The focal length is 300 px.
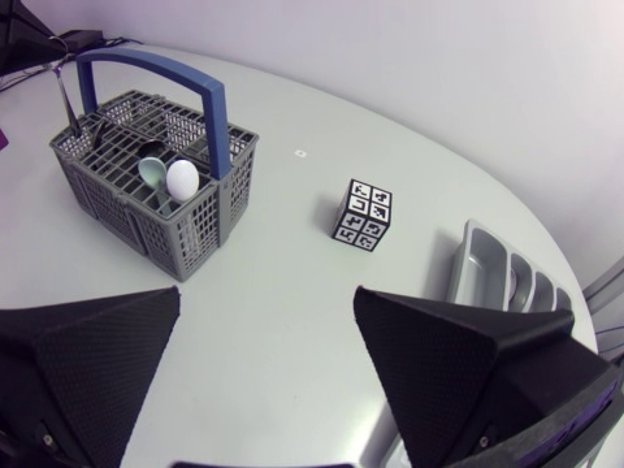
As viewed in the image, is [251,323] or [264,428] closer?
[264,428]

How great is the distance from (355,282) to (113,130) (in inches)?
13.45

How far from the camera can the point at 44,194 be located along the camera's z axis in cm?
31.6

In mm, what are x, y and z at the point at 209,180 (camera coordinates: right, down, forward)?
(-90, -48, 248)

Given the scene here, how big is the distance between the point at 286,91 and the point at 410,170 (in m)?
0.33

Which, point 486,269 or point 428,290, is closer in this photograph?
point 428,290

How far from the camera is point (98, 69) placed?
56.2 centimetres

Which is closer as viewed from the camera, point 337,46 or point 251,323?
point 251,323

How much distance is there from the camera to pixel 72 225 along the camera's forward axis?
304 millimetres

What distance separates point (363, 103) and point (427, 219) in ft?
1.16

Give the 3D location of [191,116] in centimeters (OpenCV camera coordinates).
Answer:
(-13.9, -13.9, 30.8)

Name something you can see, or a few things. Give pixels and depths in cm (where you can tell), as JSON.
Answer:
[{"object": "utensil", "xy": [68, 105]}, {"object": "basket", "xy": [159, 176], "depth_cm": 22.7}]

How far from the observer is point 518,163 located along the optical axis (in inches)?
23.17

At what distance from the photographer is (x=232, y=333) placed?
290 millimetres

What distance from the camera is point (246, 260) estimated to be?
346mm

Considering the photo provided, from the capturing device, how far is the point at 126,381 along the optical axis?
6.0 cm

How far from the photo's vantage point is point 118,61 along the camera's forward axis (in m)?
0.19

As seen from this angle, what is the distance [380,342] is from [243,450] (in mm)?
233
